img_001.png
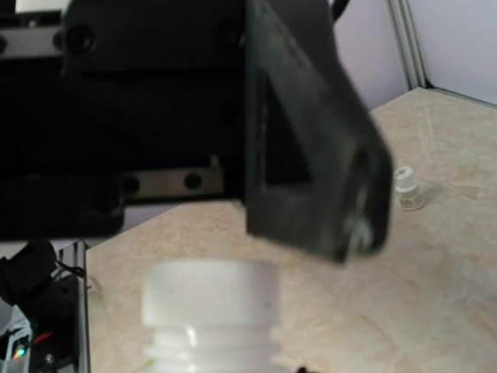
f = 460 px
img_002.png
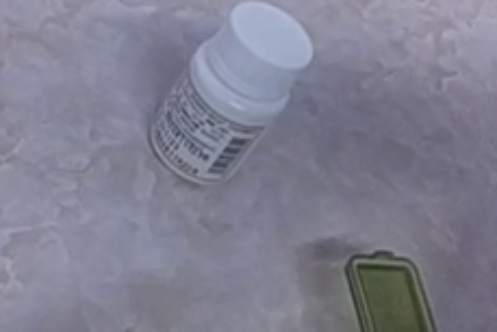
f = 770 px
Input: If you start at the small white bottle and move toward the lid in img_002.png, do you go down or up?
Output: down
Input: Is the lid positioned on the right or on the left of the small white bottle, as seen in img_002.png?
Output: right
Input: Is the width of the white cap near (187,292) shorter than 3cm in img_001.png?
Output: yes
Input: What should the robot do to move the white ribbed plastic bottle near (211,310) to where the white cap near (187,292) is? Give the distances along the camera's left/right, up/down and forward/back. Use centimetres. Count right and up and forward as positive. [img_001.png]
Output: -0.4, +0.3, +0.2
